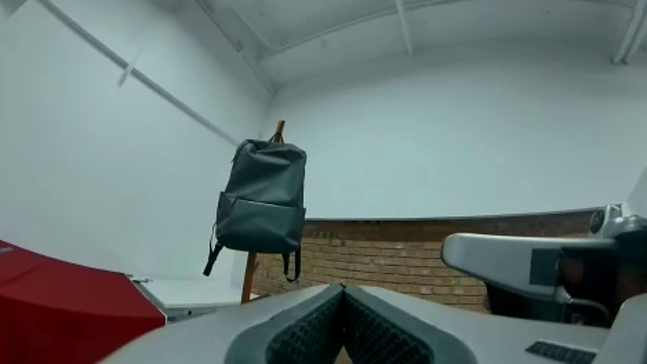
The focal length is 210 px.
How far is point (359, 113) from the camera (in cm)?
184.5
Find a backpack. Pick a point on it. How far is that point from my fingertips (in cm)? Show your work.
Where the fingertips would meet: at (355, 279), depth ≈ 11.0 cm
Backpack: at (262, 195), depth ≈ 71.0 cm
Forward = object depth - fingertip depth = 71.0 - 11.0 = 60.0 cm
Right of the fingertips ≈ -28.4 cm
Down from the fingertips ≈ -1.3 cm
Total distance = sqrt(forward^2 + right^2 + down^2) = sqrt(60.0^2 + (-28.4)^2 + (-1.3)^2) = 66.4 cm
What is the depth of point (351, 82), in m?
2.043
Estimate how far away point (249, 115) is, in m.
2.181
